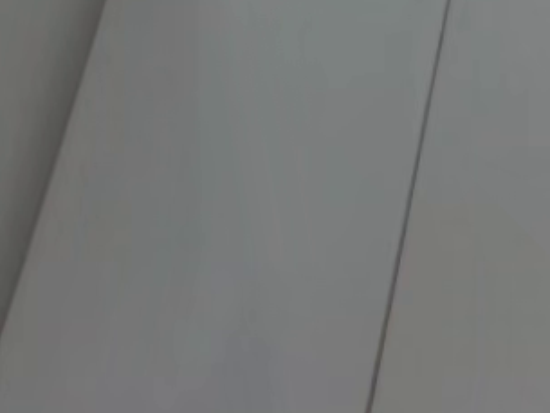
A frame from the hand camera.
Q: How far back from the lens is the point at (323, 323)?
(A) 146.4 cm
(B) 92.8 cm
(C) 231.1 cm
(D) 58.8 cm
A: D
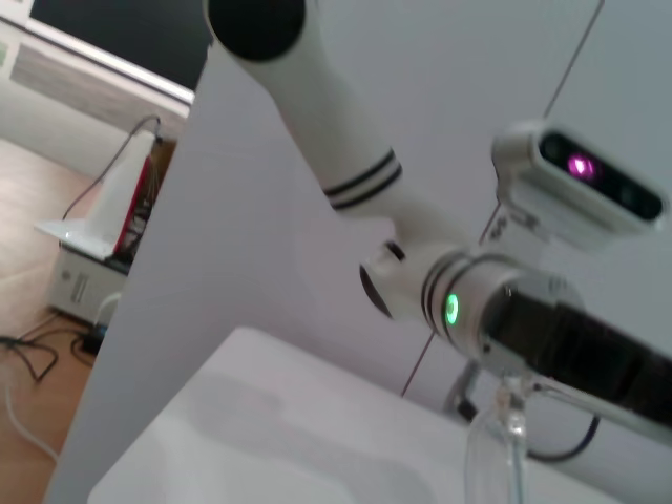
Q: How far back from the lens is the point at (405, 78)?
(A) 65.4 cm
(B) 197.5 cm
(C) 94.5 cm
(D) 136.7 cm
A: A
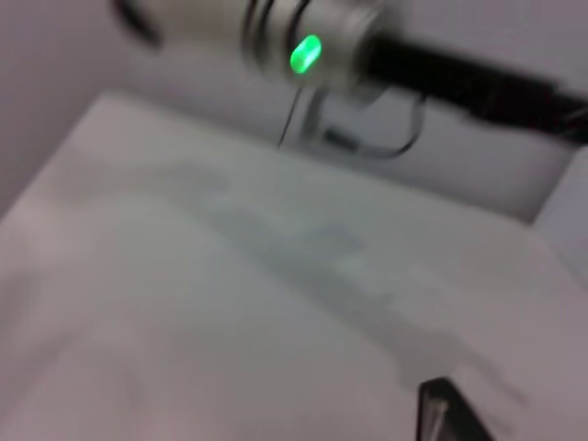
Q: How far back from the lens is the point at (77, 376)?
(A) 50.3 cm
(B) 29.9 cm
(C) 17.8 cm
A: B
